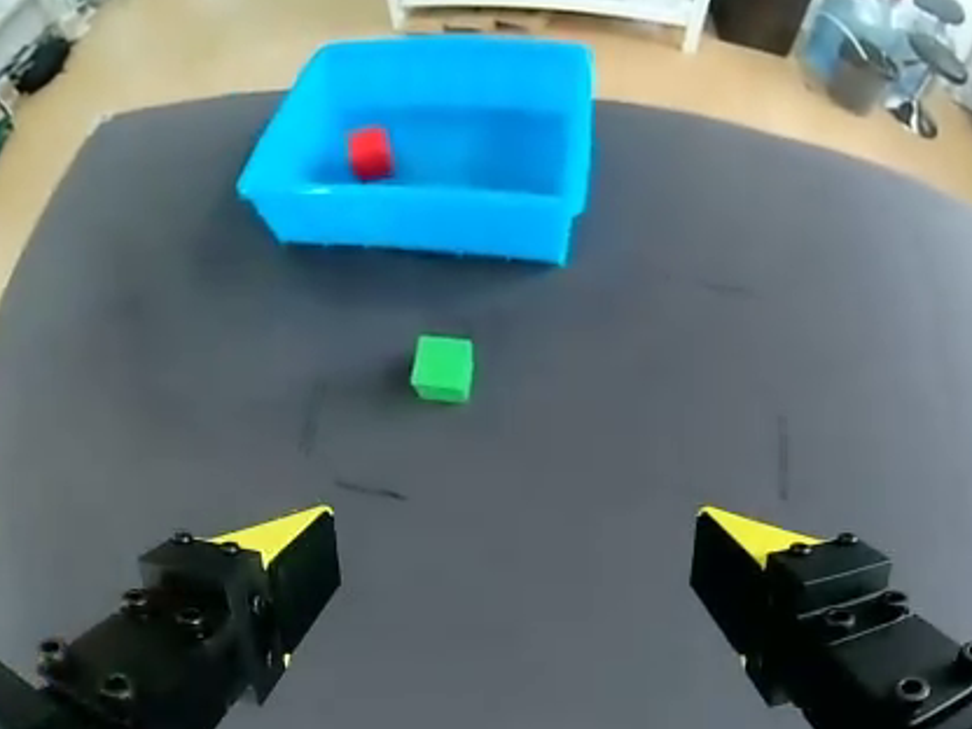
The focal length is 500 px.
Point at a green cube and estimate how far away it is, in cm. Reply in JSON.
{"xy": [440, 370], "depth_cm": 27.6}
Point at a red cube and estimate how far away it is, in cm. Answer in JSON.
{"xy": [370, 153], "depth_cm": 33.4}
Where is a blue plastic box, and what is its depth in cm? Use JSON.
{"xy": [426, 223], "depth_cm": 30.0}
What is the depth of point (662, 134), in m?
0.388
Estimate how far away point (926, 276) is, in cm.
34.3
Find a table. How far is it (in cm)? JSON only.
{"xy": [790, 339], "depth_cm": 31.7}
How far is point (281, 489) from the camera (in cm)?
27.3
